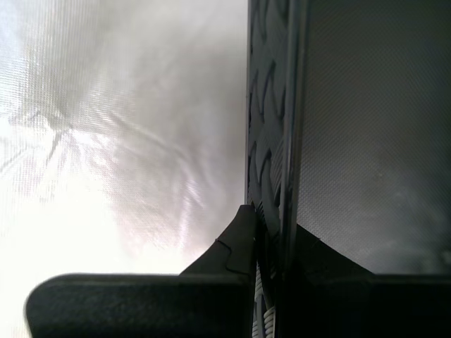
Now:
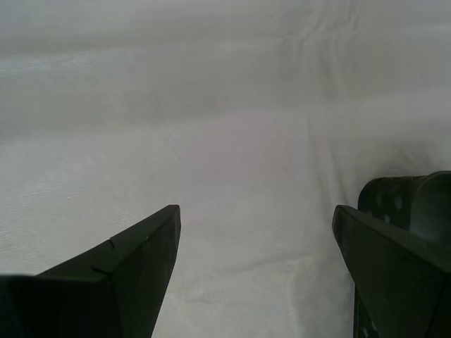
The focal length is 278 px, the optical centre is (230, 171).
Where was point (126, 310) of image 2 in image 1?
on the gripper
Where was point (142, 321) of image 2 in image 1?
on the gripper
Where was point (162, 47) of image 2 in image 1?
out of view
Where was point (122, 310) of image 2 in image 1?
on the gripper
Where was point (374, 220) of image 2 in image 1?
on the gripper
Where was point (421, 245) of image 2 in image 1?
on the gripper
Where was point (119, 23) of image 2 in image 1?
out of view
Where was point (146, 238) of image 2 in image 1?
on the gripper
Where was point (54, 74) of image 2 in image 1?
out of view
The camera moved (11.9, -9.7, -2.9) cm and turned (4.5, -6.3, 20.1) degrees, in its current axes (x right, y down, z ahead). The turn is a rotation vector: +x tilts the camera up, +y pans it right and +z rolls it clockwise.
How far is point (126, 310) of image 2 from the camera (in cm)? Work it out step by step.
In image 1: it moves with the camera, so can't triangulate
Depth ≈ 6.3 cm
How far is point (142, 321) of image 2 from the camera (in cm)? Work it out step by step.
In image 1: it moves with the camera, so can't triangulate
Depth ≈ 7.2 cm
